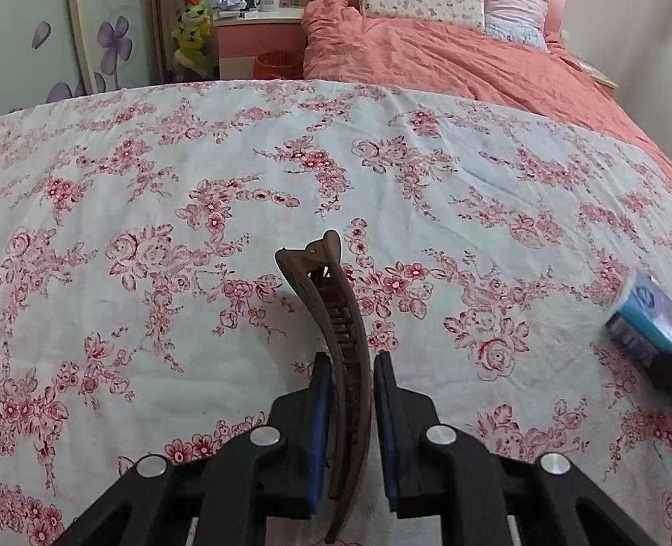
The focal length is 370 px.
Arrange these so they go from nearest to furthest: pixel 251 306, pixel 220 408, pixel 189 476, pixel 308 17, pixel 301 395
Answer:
pixel 189 476 → pixel 301 395 → pixel 220 408 → pixel 251 306 → pixel 308 17

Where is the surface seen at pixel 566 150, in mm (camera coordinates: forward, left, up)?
(267, -201, 108)

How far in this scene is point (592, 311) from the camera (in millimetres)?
159

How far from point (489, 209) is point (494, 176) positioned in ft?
0.123

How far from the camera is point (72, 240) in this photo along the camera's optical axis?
0.158 m

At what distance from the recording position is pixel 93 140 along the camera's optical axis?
0.715 feet

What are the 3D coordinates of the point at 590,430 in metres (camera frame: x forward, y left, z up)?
(0.119, -0.106, -0.067)

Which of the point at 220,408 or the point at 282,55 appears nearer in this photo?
the point at 220,408

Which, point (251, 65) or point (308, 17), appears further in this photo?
point (251, 65)

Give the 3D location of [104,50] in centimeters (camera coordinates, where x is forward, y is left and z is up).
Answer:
(114.4, 99.8, 93.9)

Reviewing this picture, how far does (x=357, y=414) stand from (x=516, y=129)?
0.278 m

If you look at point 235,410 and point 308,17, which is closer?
point 235,410

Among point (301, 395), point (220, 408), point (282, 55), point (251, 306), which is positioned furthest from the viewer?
point (282, 55)

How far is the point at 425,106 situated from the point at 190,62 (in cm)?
194.8

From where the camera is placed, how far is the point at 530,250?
0.181 metres

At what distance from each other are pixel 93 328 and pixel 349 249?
11.9cm

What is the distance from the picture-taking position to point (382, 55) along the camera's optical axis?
107.7 cm

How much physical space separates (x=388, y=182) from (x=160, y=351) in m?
0.147

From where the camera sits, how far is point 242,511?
53mm

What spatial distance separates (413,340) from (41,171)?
0.263 metres

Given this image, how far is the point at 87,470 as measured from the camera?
95 mm

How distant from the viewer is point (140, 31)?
143.6 cm

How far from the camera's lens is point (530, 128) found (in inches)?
11.09
